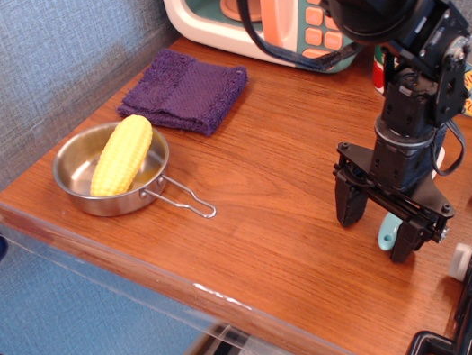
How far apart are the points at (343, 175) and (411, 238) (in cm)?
7.0
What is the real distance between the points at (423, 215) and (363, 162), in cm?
5.9
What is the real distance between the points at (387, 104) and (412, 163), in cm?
4.5
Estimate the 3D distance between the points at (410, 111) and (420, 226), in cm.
8.7
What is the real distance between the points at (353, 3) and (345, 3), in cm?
0.9
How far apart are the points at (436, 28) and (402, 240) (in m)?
0.166
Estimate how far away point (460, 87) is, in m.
0.337
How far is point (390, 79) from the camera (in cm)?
34.4
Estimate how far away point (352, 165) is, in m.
0.419
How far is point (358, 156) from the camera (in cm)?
41.1
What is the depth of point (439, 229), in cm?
38.3
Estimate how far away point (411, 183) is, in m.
0.390
